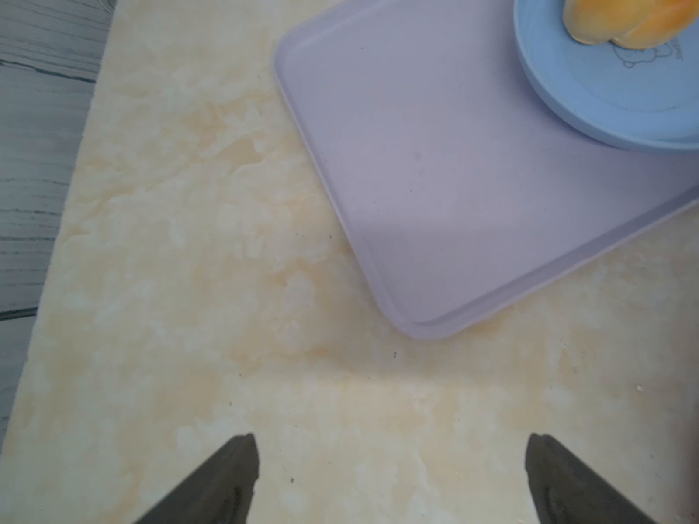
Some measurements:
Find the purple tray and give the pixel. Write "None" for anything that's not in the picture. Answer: [429, 182]
